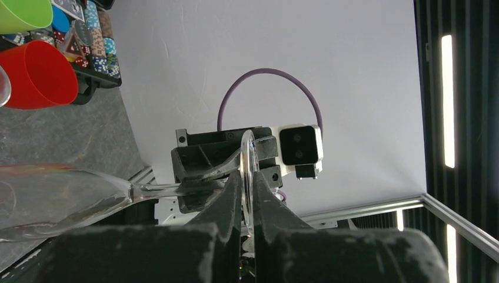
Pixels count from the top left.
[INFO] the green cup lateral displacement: Left by 30.2 centimetres.
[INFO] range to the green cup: 34.0 centimetres.
